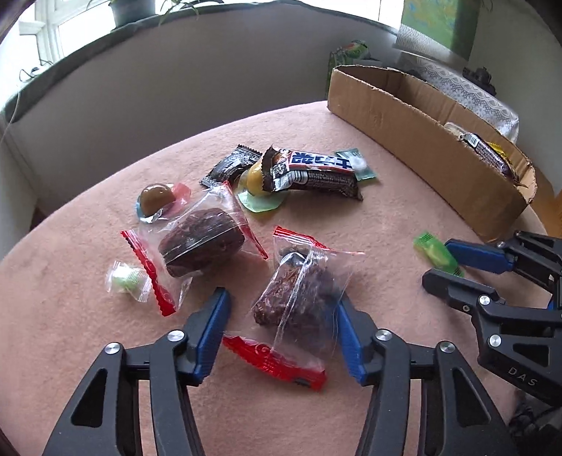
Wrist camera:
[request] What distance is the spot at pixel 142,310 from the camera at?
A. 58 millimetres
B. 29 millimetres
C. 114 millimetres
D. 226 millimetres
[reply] C
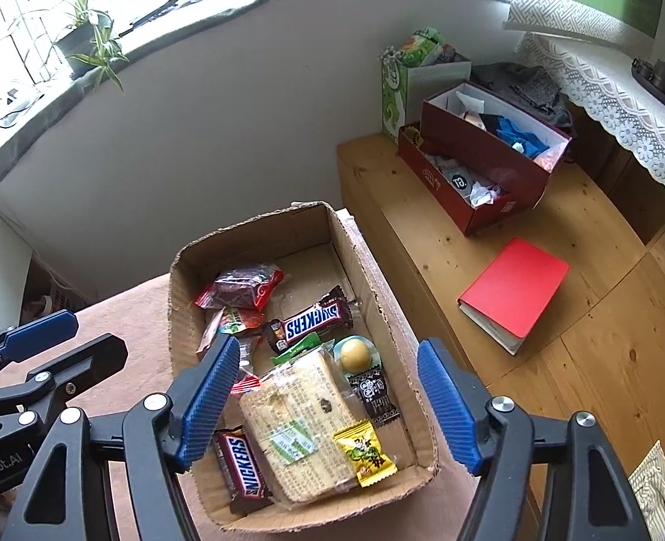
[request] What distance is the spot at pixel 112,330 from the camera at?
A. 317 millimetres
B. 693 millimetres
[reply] A
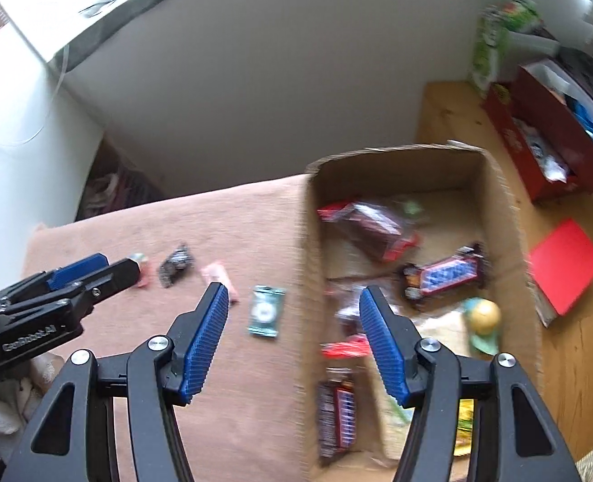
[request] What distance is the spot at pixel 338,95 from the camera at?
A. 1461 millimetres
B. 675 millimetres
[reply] B
